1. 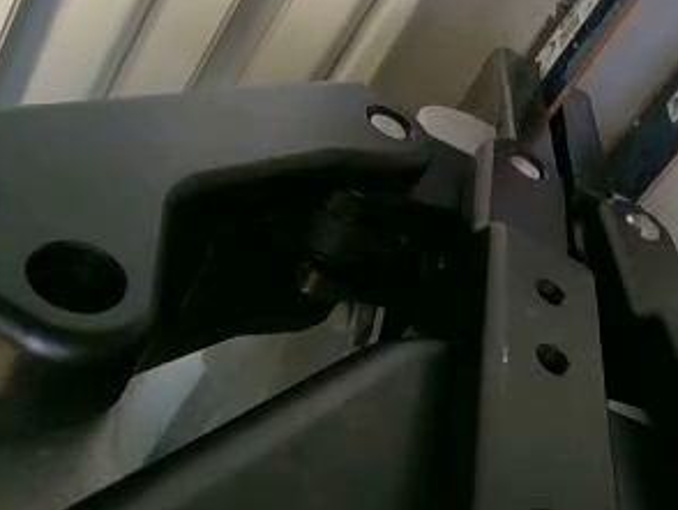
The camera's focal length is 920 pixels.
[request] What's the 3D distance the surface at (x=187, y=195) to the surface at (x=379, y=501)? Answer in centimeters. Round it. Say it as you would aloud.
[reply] three centimetres
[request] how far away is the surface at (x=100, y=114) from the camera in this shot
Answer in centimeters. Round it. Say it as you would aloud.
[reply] nine centimetres
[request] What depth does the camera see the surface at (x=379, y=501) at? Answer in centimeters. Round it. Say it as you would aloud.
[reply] seven centimetres
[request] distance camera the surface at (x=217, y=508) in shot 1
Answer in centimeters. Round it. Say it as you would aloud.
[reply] seven centimetres
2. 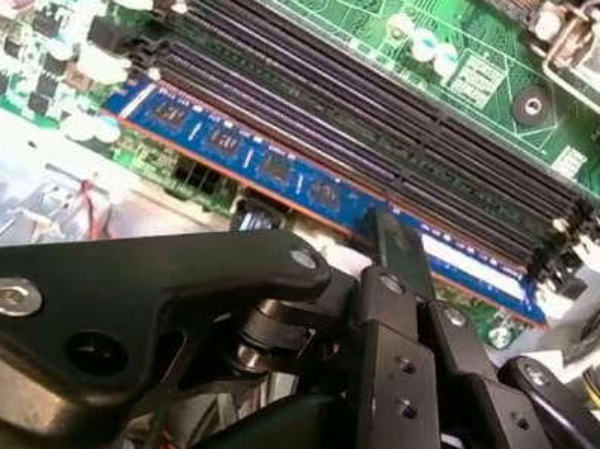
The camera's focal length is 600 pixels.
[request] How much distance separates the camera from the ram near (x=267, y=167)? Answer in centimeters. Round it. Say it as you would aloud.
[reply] sixteen centimetres
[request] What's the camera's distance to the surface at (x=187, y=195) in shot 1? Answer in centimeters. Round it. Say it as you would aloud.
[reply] nine centimetres
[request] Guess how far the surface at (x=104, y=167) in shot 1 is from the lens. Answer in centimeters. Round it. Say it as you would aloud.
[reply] eight centimetres
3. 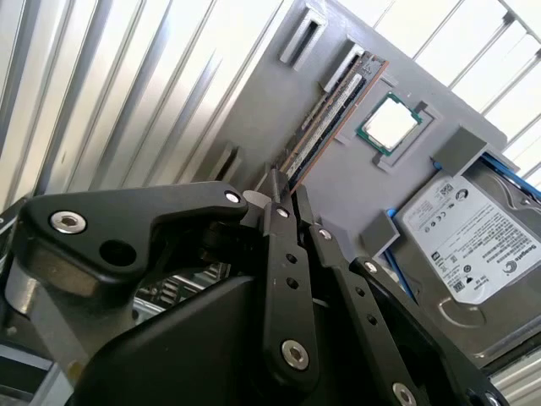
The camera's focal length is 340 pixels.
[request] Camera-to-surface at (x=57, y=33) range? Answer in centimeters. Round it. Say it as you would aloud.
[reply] twenty-three centimetres
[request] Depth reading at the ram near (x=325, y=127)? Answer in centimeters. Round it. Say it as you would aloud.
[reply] fourteen centimetres
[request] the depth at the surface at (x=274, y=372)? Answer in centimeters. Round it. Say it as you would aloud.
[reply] six centimetres
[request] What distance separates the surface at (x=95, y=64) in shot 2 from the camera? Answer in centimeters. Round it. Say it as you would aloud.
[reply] sixteen centimetres
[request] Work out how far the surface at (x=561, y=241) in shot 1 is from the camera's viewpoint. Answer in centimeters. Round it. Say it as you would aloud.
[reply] eleven centimetres
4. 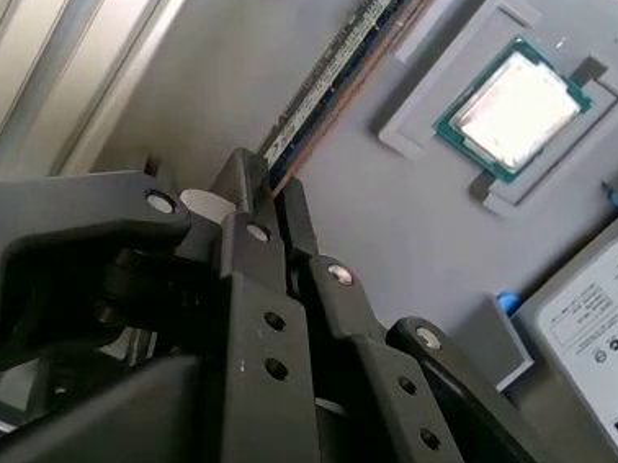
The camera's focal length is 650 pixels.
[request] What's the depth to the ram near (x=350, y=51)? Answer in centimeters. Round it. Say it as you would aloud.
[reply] fourteen centimetres
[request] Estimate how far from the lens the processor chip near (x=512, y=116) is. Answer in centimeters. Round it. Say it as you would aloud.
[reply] twenty-two centimetres
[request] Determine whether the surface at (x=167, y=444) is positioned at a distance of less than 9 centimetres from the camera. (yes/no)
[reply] yes
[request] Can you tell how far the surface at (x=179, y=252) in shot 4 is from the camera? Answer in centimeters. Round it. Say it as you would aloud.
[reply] eleven centimetres
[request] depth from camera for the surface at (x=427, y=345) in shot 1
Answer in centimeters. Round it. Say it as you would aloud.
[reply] nine centimetres
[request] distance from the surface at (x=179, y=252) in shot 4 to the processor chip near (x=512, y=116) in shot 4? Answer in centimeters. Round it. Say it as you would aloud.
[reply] fourteen centimetres
